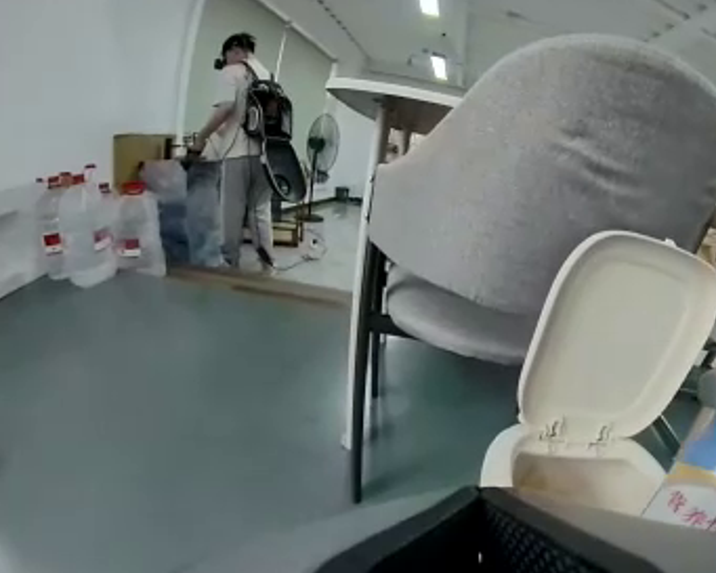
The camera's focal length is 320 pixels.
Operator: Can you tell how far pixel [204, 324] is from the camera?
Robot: 132.8 centimetres
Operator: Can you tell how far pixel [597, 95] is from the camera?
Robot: 17.8 centimetres
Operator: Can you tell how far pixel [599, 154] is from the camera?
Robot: 19.7 centimetres
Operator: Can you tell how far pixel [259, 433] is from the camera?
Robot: 81.5 centimetres
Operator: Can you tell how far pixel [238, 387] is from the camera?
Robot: 98.3 centimetres
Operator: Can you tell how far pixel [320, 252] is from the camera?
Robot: 329.0 centimetres
